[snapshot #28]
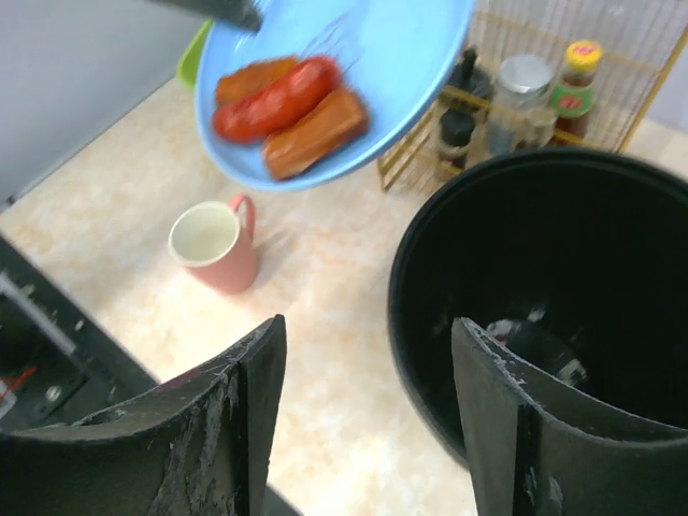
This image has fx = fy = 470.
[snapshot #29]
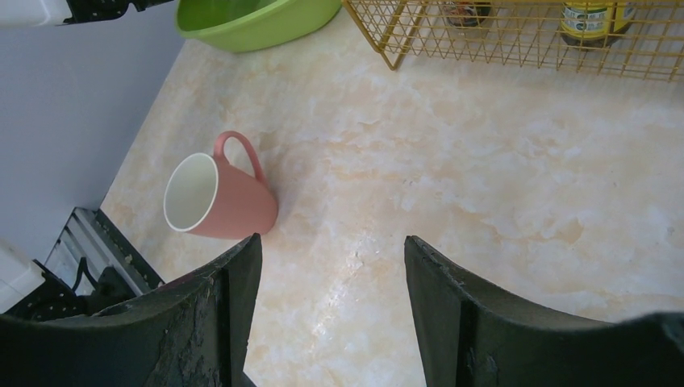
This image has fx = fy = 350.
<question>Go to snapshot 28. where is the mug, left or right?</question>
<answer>left</answer>
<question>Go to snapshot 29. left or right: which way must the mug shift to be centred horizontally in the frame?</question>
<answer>right</answer>
